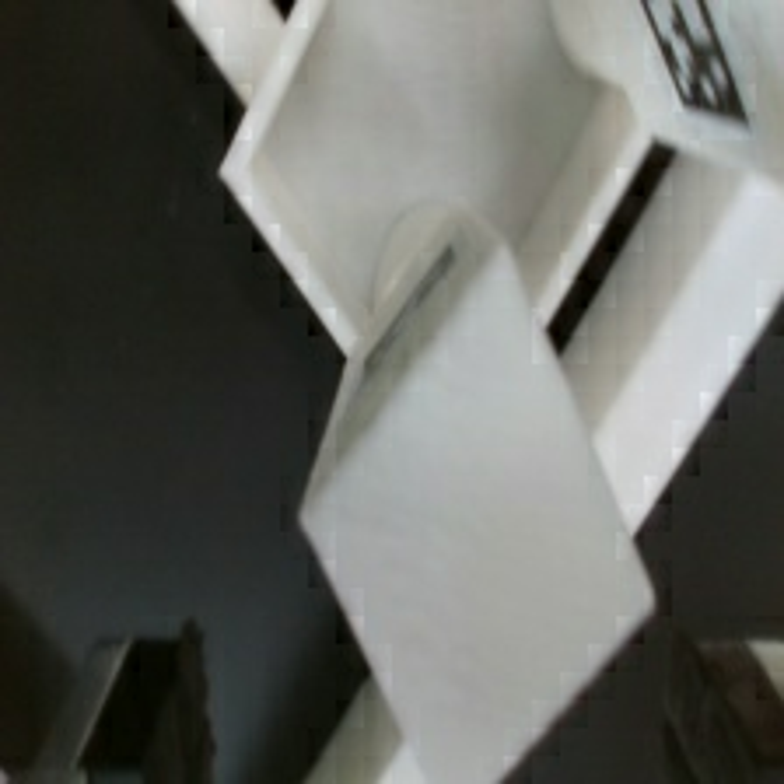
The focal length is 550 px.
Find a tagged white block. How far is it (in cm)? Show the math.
Location: (460, 512)
Edge pixels: (323, 562), (591, 451)
Apparent span = √((591 − 323)² + (562 − 451)²) = 290 px
Actual span ≈ 3.3 cm
Distance = focal length × actual span / apparent span = 550 × 3.3 / 290 = 6.3 cm
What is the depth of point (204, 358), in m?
0.159
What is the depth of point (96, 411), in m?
0.159
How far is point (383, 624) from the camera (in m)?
0.068
